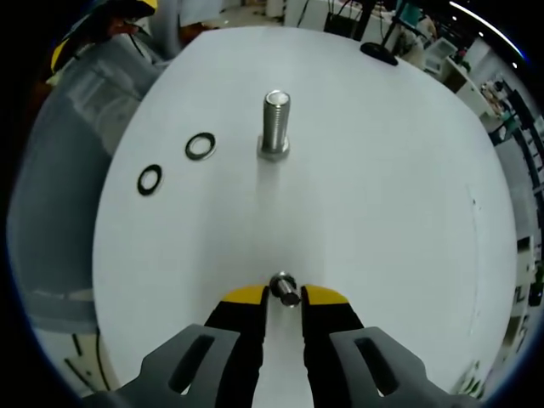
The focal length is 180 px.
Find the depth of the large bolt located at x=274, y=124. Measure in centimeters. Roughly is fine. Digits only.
13
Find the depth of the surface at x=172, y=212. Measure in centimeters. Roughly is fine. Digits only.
15
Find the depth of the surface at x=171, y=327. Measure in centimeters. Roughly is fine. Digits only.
12
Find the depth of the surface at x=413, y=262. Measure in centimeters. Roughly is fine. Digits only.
15
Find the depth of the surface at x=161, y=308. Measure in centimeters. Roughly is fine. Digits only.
12
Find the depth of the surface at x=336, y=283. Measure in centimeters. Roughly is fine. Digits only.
14
